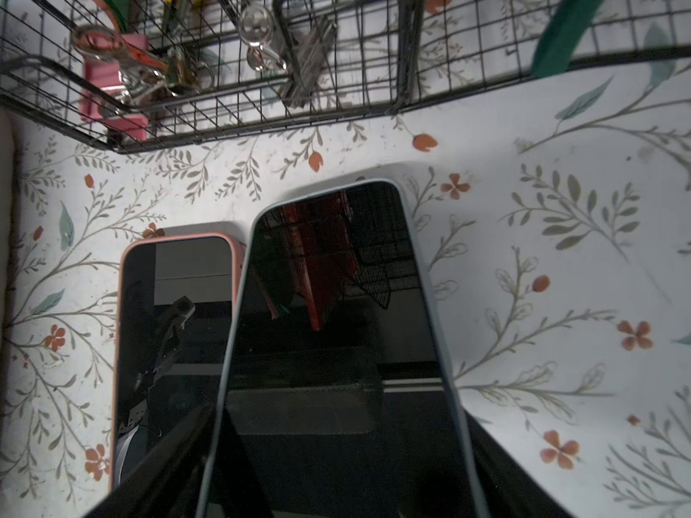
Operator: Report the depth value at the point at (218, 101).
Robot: 16.7 cm.
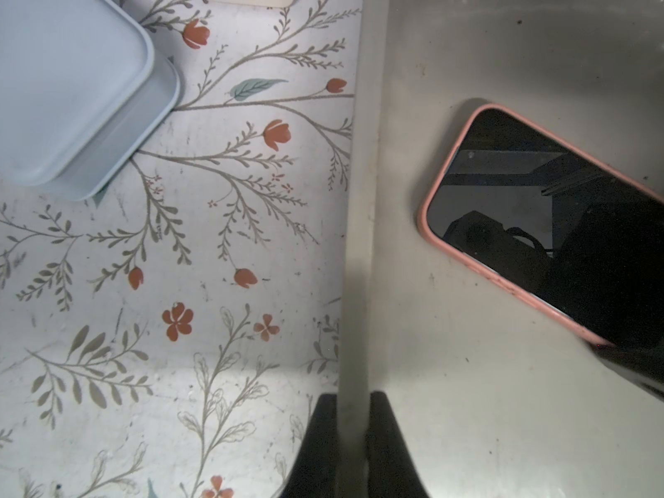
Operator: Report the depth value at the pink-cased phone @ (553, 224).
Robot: 12.7 cm.
